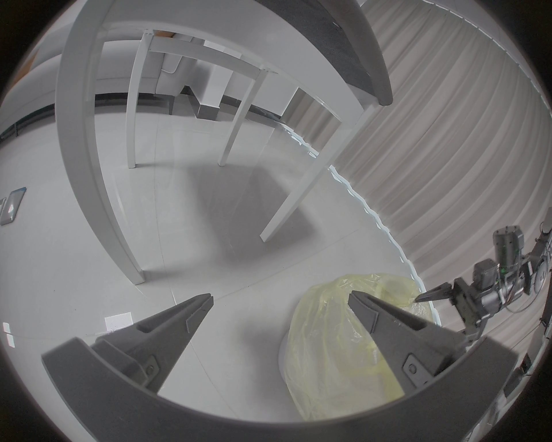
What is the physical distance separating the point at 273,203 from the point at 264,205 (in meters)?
0.051

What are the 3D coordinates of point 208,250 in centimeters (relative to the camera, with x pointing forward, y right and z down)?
(33.3, -16.3, 6.8)

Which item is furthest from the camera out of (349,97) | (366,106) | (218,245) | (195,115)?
(195,115)

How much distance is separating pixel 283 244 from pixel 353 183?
1.214m

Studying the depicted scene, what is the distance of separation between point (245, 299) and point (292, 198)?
9.84 inches

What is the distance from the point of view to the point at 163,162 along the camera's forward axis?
41.9 cm

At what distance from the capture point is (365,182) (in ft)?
4.061

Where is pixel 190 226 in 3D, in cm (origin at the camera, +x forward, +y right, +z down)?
(34.5, -21.9, 1.0)

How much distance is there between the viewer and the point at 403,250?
3.448 ft

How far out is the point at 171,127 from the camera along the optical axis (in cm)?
57.3

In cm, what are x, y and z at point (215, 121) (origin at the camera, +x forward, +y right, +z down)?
(84.7, -41.5, -68.2)

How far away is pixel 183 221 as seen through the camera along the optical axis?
34.2 cm

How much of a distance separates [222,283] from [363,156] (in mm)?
1521

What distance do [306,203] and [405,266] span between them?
3.549 ft

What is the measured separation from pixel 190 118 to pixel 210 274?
3.076 ft

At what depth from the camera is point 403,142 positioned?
93.0cm

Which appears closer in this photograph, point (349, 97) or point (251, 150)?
point (349, 97)

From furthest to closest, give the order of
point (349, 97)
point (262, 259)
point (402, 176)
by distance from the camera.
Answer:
point (402, 176) > point (262, 259) > point (349, 97)

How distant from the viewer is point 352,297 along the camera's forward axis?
0.274 ft

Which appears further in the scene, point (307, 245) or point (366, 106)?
point (307, 245)

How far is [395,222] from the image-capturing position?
110.0 cm

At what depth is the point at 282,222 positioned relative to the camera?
382 millimetres

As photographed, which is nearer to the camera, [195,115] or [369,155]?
[195,115]
